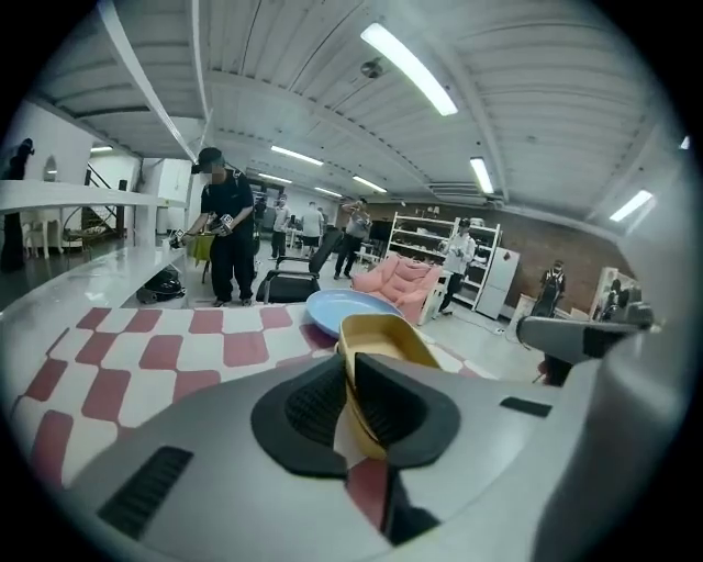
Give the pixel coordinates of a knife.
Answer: not found
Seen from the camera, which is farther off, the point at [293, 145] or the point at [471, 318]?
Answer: the point at [293, 145]
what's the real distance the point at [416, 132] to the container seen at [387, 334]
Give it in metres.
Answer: ~3.25 m
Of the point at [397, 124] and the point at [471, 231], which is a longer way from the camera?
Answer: the point at [471, 231]
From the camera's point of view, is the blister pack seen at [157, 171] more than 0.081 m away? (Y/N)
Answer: blister pack not found
